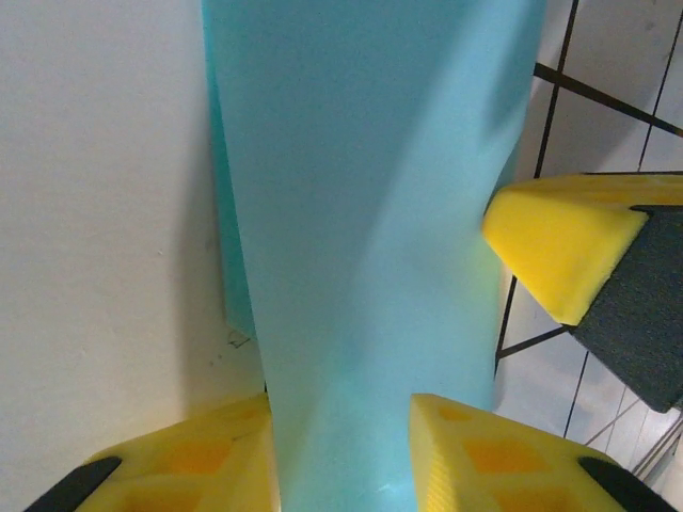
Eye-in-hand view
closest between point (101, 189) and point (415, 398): point (101, 189)
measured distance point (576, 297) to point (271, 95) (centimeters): 8.7
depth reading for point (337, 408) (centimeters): 11.0
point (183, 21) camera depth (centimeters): 6.5
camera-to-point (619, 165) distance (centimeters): 18.9
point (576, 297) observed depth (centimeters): 10.5
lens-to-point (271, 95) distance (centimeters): 7.7
